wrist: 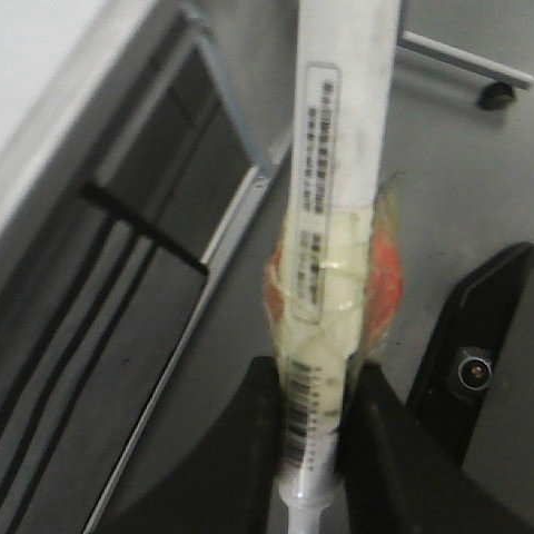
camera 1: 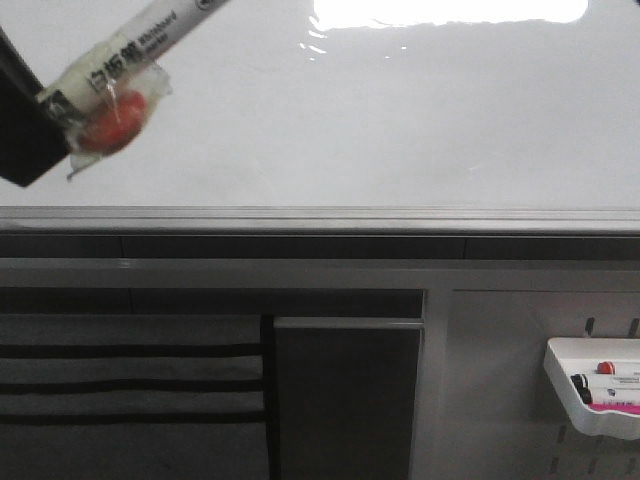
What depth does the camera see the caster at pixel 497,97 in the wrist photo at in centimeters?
108.1
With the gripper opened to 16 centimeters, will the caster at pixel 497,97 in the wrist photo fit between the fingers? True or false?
True.
